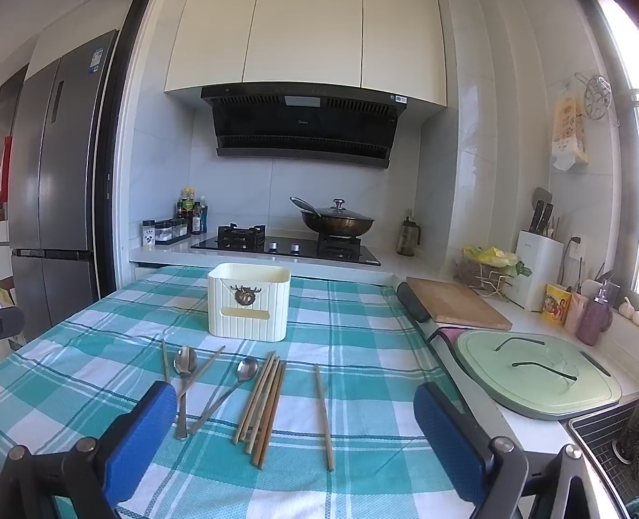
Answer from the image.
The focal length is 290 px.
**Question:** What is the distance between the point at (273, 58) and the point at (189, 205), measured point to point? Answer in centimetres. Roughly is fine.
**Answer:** 84 cm

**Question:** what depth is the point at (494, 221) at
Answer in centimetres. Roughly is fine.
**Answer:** 100 cm

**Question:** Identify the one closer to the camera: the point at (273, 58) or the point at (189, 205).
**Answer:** the point at (273, 58)

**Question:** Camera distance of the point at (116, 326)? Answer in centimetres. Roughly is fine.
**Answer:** 50 cm

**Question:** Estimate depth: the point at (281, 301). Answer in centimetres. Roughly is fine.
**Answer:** 54 cm

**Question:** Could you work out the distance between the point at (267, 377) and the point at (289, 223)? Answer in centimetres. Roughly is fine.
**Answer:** 118 cm

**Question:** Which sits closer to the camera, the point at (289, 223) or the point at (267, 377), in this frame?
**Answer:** the point at (267, 377)

